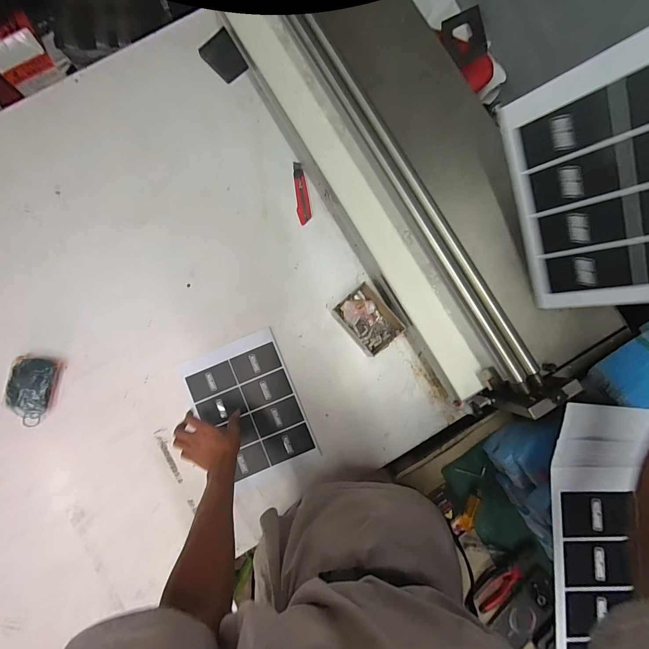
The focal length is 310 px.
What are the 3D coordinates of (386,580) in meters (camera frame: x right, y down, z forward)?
(0.076, 0.316, 0.385)

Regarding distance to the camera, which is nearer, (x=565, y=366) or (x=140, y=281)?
(x=565, y=366)

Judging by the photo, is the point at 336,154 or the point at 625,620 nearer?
the point at 625,620

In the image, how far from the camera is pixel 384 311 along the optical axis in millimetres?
719

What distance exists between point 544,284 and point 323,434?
534mm

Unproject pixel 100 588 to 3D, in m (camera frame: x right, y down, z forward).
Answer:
(-0.498, 0.587, 0.691)

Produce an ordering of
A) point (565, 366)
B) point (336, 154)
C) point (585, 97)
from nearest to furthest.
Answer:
point (585, 97), point (565, 366), point (336, 154)

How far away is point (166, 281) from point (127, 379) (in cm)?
25.1

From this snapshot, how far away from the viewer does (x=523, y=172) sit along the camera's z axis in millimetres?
480

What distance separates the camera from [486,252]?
1.851 feet

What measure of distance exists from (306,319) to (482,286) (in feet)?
1.260

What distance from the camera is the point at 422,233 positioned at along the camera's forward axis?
54.2 centimetres

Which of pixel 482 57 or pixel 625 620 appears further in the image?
pixel 482 57

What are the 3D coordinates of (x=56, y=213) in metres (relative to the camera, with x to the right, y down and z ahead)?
(-0.657, -0.272, 0.764)

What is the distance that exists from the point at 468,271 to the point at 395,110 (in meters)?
0.333

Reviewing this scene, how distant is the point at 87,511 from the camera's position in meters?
0.724

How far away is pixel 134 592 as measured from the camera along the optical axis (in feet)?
2.199

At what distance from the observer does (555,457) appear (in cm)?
46.0

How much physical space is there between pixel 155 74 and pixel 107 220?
1.332 ft

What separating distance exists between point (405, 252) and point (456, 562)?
0.545m

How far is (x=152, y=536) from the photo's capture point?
69.8 cm

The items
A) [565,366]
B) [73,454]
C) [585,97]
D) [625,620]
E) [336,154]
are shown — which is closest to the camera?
[625,620]

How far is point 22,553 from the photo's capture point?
2.366 ft
